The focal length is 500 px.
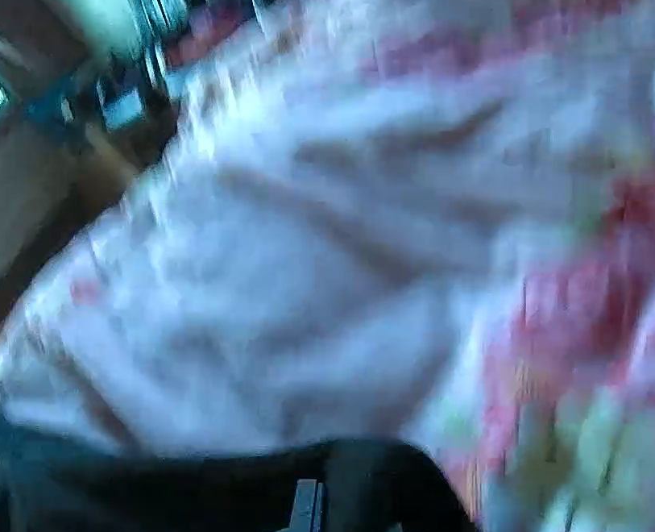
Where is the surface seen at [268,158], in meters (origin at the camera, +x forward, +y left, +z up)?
(0.319, 0.038, 0.071)

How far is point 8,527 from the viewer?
0.520 ft

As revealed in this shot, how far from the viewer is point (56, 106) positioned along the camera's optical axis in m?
2.743

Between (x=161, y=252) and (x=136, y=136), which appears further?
(x=136, y=136)

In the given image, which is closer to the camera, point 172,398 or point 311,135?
point 172,398

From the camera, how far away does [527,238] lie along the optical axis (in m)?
0.211

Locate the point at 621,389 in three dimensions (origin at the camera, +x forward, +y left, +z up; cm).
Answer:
(14.0, -9.8, -3.7)

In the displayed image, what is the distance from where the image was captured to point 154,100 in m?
1.886

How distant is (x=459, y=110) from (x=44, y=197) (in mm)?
3329

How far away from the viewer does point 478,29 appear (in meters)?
0.355

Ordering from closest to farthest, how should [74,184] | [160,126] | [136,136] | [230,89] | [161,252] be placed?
[161,252], [230,89], [160,126], [136,136], [74,184]

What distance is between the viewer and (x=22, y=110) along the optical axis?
2.783 m

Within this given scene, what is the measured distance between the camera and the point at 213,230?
0.978 ft

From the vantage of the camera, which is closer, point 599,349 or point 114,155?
point 599,349

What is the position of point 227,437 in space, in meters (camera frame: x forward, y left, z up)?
(0.201, 0.044, -0.073)

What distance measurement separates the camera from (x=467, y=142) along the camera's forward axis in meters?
0.261

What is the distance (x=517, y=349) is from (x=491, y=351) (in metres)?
0.011

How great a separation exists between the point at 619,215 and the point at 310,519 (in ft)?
0.608

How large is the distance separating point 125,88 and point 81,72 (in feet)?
3.911

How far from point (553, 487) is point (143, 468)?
13.9 cm

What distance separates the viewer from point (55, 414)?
242mm

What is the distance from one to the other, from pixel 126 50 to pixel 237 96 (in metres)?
2.719

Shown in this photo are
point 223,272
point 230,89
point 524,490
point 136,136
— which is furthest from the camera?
point 136,136
